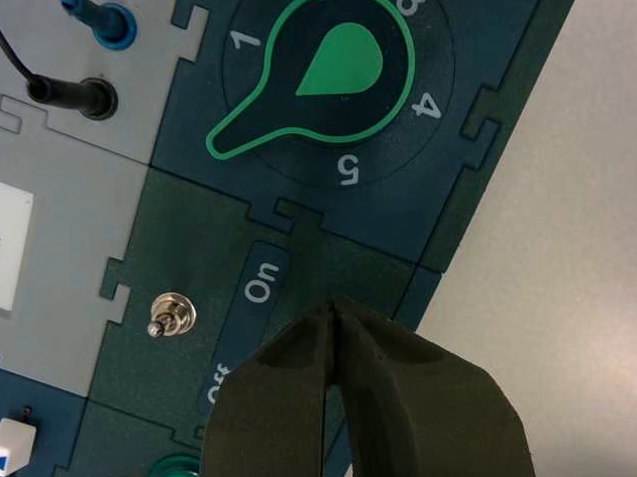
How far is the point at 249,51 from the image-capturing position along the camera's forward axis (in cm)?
14.0

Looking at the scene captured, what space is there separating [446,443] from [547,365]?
235mm

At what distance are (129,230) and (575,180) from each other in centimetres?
22.3

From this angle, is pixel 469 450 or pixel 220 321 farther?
pixel 220 321

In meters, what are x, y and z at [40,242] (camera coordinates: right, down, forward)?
(-0.103, 0.001, 0.157)

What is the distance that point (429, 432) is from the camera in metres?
0.07

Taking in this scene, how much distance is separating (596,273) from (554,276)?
0.02 metres

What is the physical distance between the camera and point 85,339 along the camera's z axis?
0.17m

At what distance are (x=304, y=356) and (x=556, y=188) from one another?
202 millimetres

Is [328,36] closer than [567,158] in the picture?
Yes

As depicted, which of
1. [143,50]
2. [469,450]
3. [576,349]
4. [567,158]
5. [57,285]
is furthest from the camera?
[576,349]

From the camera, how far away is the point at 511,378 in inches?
10.64

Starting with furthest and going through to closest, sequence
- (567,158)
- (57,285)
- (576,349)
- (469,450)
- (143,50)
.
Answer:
1. (576,349)
2. (567,158)
3. (57,285)
4. (143,50)
5. (469,450)

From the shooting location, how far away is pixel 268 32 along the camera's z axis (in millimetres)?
138

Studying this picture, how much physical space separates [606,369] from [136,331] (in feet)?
0.88

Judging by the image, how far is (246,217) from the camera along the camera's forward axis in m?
0.15

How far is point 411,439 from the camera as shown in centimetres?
7.0

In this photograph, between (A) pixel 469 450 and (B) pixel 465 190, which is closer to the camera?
(A) pixel 469 450

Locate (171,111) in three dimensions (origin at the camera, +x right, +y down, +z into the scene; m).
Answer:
(-0.050, -0.043, 0.145)

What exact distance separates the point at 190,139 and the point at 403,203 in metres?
0.08

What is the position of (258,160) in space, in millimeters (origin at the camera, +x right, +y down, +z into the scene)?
(-20, -27, 149)

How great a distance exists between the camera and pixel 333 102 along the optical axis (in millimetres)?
124

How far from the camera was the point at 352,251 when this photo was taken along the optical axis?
0.515ft
